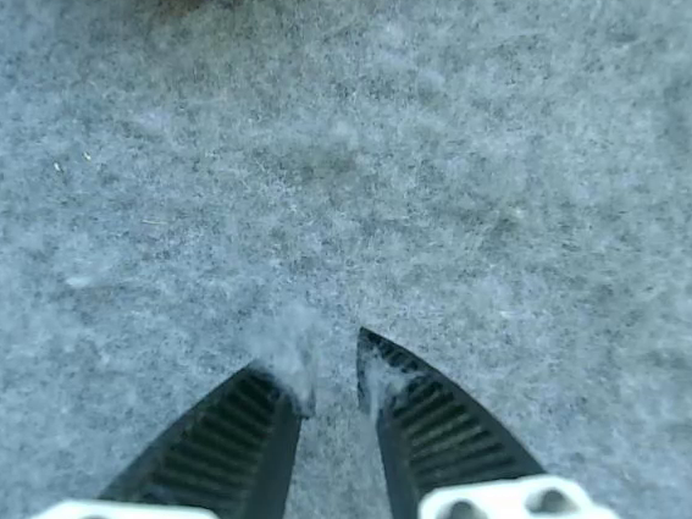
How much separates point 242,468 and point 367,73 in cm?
9.8

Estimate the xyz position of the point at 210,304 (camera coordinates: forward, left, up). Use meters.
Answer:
(0.138, 0.034, -0.011)

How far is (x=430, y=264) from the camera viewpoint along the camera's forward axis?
134 millimetres

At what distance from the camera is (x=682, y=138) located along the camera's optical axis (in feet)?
0.431

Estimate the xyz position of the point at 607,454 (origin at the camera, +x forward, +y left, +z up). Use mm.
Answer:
(126, -60, -45)

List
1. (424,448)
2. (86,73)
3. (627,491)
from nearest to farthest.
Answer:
(424,448) < (627,491) < (86,73)

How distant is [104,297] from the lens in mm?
141

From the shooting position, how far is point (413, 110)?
5.44 inches

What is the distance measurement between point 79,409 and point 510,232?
11.6 cm

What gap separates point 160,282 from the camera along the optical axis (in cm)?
14.0

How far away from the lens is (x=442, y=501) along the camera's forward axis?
0.247ft

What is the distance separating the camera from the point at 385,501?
5.12 inches

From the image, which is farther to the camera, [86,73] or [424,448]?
[86,73]

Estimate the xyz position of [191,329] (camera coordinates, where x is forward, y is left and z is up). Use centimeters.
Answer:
(13.8, 3.9, -1.7)

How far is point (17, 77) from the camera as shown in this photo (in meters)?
0.150

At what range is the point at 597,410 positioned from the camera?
0.417 ft

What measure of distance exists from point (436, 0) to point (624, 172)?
0.063 meters

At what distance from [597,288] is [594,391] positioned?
24mm

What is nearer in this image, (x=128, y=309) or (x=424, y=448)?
(x=424, y=448)

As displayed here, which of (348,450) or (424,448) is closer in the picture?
(424,448)

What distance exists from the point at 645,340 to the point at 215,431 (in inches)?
3.85

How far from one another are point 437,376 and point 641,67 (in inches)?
3.60

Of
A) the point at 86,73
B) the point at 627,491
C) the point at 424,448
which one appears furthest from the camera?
the point at 86,73
